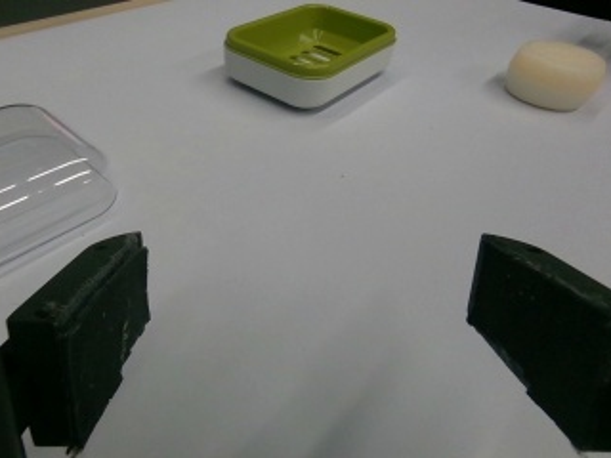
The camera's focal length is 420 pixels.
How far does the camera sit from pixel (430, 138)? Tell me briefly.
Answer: Relative to the camera, pixel (430, 138) sits at a depth of 30.6cm.
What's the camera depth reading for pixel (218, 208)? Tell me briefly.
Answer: Along the camera's viewing axis, pixel (218, 208) is 22.7cm out.
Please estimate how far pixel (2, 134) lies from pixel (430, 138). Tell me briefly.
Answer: The distance separating pixel (2, 134) and pixel (430, 138) is roughly 28.4cm.
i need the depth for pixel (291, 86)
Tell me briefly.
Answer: Pixel (291, 86) lies at roughly 29.4cm from the camera.
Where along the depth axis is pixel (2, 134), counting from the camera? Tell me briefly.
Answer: The z-distance from the camera to pixel (2, 134) is 24.1cm.
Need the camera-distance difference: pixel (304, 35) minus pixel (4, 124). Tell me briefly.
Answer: The range offset of pixel (304, 35) beyond pixel (4, 124) is 12.6cm.
